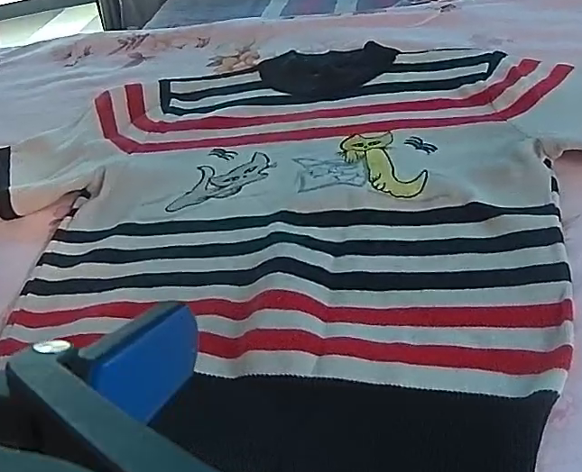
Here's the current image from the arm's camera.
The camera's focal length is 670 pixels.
- ok so point (263, 324) and point (122, 177), which one is further away from the camera in this shot
= point (122, 177)
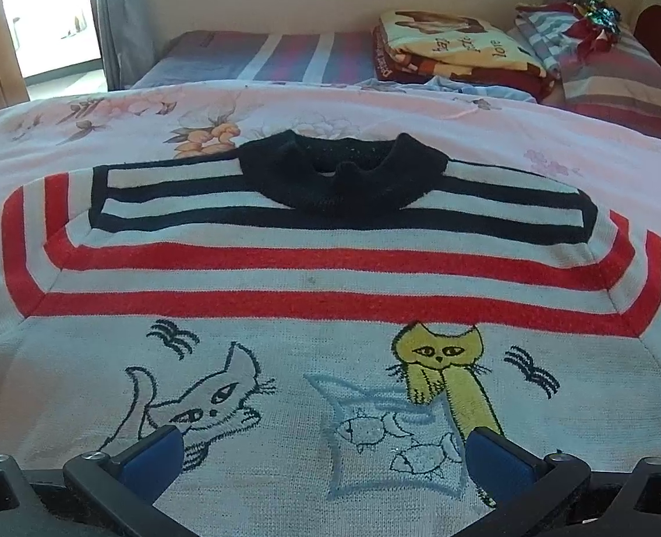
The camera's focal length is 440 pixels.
- ok so point (421, 124) and point (613, 342), which one is further away from the camera in this shot
= point (421, 124)
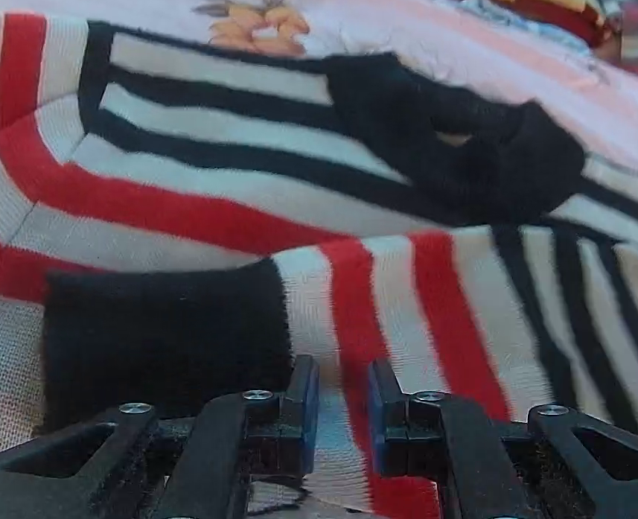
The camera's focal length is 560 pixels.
- ok so point (587, 65) and point (36, 77), which one is further away from the camera in this shot
= point (587, 65)
